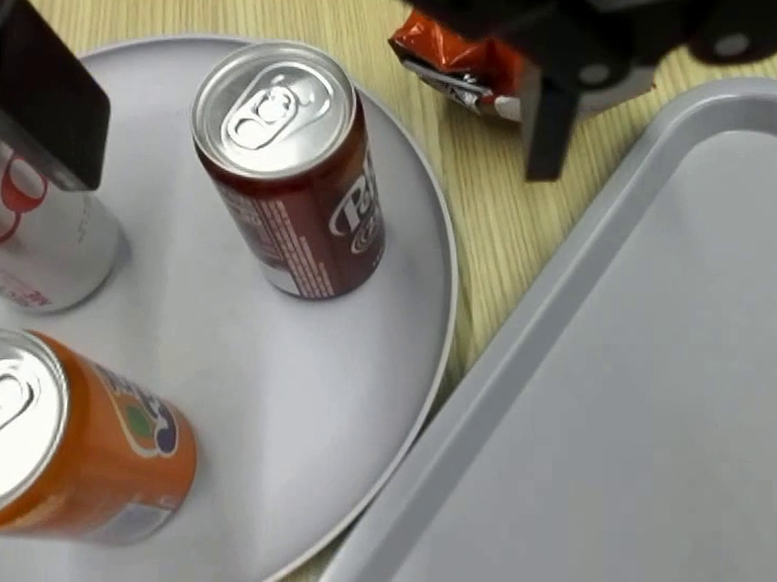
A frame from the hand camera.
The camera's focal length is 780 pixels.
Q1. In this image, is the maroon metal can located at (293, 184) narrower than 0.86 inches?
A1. No

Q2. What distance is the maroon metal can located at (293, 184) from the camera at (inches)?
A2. 9.6 inches

